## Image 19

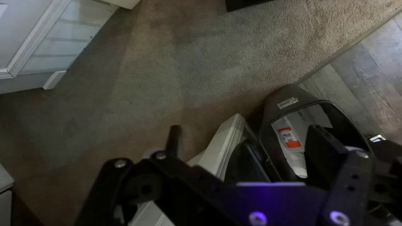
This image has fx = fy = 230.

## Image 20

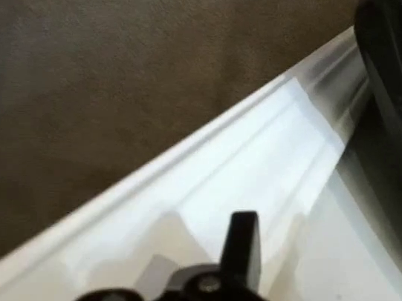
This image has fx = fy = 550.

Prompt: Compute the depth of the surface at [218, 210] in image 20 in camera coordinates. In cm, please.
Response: Approx. 20.9 cm.

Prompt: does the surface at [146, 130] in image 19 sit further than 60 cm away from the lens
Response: Yes.

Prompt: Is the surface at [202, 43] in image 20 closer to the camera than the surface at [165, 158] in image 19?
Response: No.

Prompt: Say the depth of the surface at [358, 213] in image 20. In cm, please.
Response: Approx. 32.4 cm.

